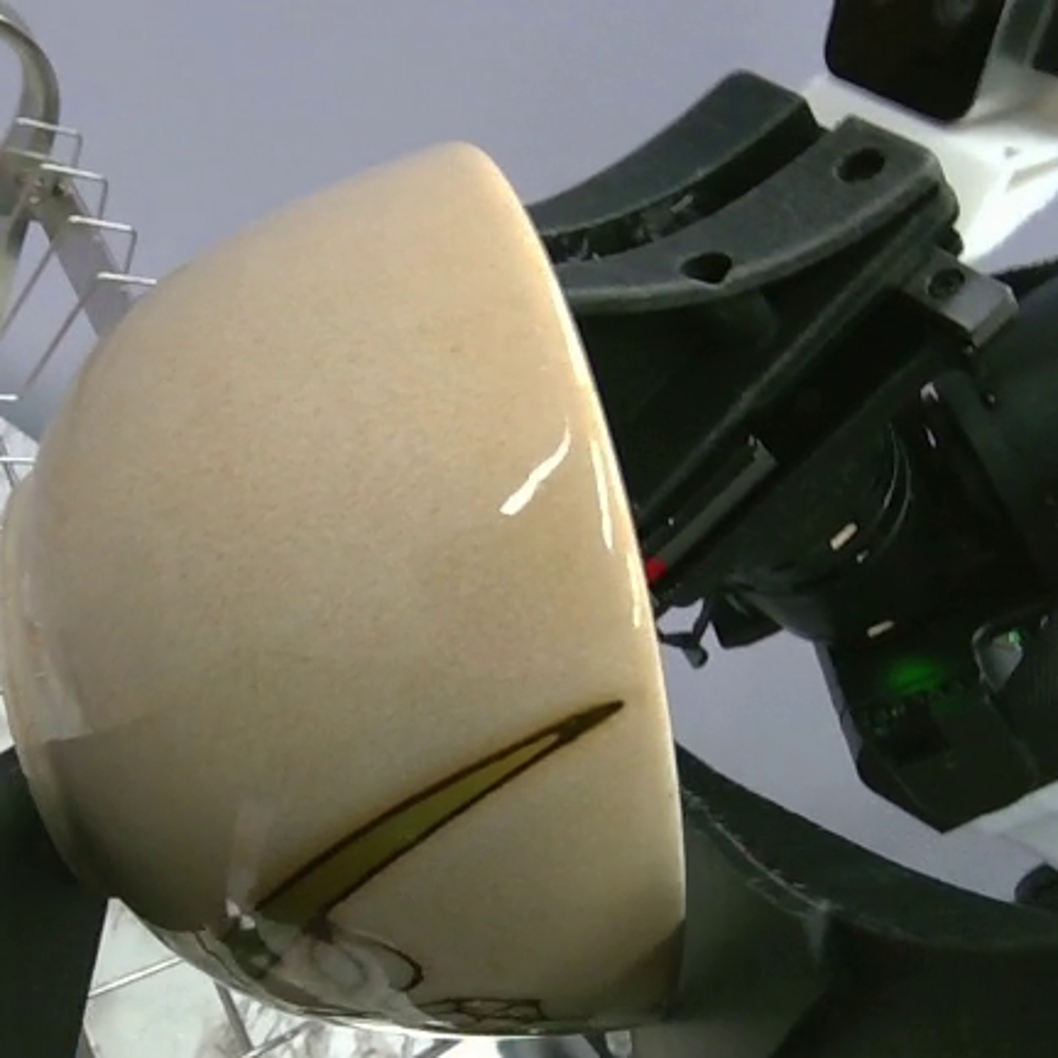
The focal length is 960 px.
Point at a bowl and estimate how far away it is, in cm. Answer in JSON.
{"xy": [334, 684], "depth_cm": 8.2}
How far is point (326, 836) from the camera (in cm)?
8.5
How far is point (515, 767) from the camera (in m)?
0.081
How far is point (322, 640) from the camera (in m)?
0.082
